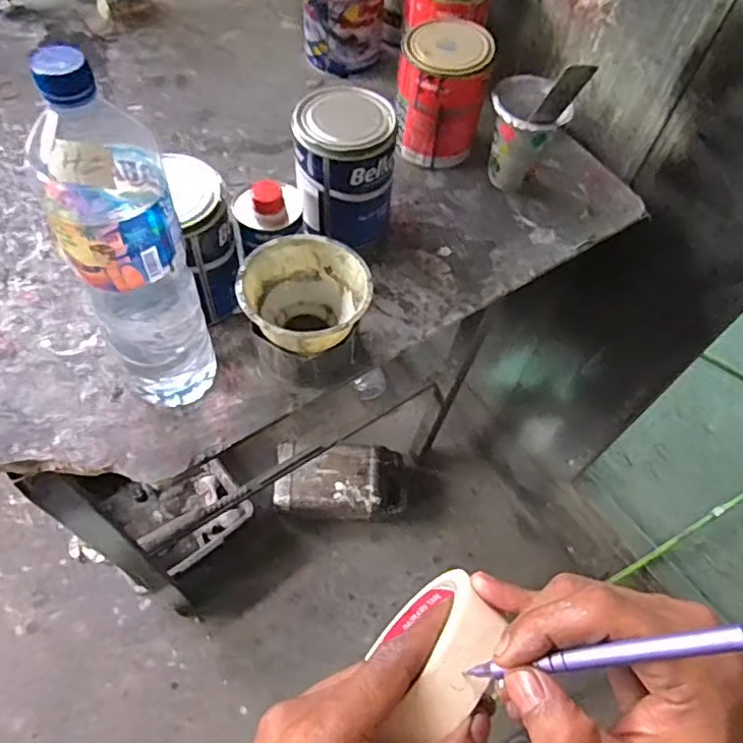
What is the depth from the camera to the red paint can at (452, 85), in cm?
76.5
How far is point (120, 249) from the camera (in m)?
0.449
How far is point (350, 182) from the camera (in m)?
0.636
